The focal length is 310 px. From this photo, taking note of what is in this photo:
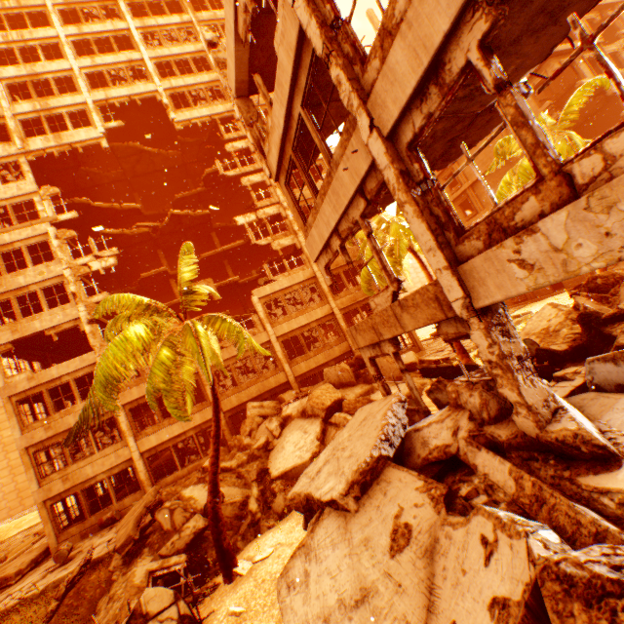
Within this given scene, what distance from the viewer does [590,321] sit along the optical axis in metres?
7.71

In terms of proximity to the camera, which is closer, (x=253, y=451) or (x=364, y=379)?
(x=253, y=451)

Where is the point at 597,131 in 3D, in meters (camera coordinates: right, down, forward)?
(25.37, -16.09, 27.75)

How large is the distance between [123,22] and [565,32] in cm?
3317

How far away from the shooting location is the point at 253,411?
722 inches

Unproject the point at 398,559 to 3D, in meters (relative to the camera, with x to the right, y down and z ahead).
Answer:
(1.20, 3.44, 4.34)

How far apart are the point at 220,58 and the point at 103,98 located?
18375 mm

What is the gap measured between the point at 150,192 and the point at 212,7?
697 inches

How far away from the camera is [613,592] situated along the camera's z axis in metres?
2.02

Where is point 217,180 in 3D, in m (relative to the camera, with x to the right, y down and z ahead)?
(-8.21, -11.44, 27.22)

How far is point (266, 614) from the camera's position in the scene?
5570mm

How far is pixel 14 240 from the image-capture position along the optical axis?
1933 centimetres

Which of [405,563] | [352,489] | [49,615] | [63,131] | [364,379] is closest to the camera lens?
[405,563]

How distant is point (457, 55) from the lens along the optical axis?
3549 millimetres

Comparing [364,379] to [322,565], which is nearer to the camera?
[322,565]

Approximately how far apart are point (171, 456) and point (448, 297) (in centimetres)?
3531

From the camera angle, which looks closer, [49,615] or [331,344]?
[49,615]

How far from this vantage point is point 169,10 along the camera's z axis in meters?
27.4

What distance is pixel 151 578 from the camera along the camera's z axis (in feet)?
25.5

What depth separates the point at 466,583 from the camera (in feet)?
10.8

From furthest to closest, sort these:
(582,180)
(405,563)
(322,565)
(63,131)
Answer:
(63,131) → (322,565) → (405,563) → (582,180)

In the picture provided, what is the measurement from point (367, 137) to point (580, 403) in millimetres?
5517

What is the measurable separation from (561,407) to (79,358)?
22.5m
